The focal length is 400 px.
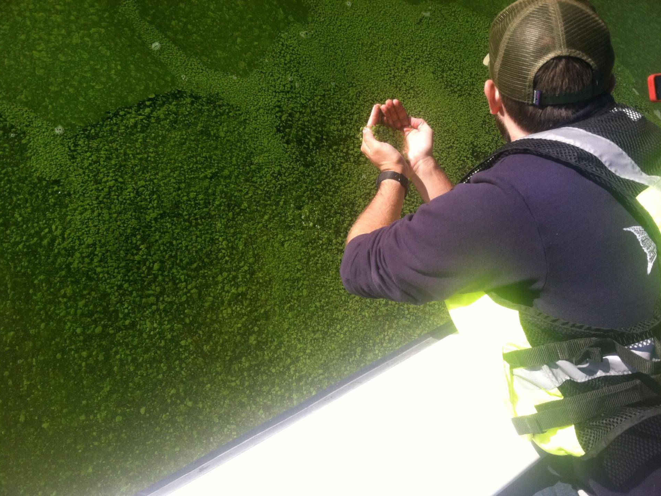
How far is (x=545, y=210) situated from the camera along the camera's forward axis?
0.54 meters

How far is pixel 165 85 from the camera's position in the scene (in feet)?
4.16

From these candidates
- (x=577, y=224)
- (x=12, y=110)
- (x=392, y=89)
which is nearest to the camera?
(x=577, y=224)

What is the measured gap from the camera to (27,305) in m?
1.07

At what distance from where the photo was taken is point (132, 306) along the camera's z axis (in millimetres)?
1119

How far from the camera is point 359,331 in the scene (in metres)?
1.25

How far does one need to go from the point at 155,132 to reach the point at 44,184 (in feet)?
1.10

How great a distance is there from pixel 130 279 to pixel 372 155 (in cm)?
75

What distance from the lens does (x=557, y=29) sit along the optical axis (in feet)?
2.21

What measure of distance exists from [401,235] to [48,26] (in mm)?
1300

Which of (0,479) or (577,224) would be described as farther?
(0,479)

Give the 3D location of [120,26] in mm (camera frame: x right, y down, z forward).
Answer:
(-663, -699, 1268)

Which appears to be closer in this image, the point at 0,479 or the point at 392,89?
the point at 0,479

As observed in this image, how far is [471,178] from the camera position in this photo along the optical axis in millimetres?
622

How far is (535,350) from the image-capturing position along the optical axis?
0.63 meters

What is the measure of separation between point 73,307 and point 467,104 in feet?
4.90

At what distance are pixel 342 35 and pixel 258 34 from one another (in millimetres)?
311

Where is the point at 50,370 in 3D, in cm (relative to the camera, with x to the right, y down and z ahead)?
(-73, 32, 105)

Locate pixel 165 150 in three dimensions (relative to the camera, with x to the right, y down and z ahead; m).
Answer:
(-0.51, -0.30, 1.23)

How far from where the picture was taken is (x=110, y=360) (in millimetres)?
1081

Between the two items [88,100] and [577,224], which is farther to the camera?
[88,100]

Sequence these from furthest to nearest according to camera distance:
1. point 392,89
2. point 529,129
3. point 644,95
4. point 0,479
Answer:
point 644,95, point 392,89, point 0,479, point 529,129

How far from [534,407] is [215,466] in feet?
2.01
